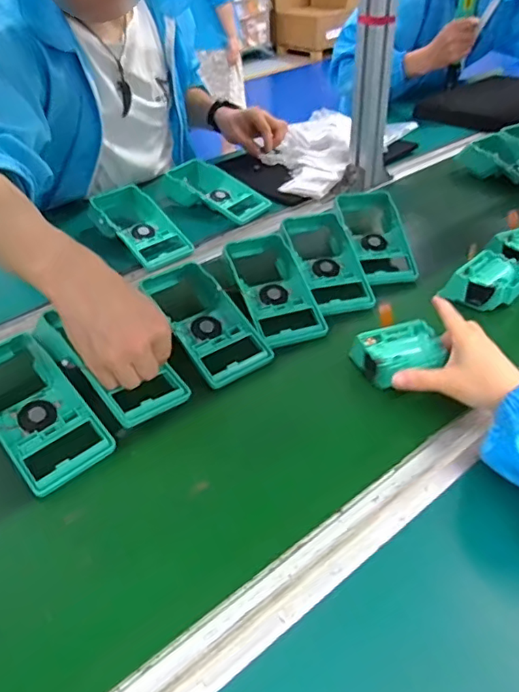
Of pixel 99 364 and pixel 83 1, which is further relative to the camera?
pixel 83 1

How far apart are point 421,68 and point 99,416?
106.9 centimetres

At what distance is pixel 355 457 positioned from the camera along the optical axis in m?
0.497

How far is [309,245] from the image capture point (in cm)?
91.1

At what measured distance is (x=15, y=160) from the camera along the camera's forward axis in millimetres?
592

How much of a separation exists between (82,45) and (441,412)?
69.5 centimetres

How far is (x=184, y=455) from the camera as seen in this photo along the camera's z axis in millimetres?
483

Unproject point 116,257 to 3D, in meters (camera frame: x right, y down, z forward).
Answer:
(-0.212, -0.132, 0.782)

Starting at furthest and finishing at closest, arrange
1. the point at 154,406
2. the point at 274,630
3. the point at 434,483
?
1. the point at 154,406
2. the point at 434,483
3. the point at 274,630

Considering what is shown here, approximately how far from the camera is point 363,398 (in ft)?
1.730

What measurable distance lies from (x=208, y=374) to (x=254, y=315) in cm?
10.3

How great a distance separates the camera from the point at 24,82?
0.659 metres

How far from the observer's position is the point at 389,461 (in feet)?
1.616

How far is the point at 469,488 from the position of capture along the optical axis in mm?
447

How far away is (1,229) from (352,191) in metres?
0.572

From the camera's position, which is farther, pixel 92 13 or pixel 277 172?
pixel 277 172

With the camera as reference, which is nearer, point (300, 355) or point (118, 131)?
point (300, 355)

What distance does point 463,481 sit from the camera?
0.450m

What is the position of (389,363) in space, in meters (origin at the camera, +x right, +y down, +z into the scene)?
(0.124, 0.016, 0.519)

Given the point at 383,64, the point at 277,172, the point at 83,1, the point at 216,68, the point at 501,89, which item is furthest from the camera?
the point at 216,68

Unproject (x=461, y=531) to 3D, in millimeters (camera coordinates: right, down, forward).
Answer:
(163, 150, 449)

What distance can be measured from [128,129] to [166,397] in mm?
542

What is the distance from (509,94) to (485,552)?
125.6cm
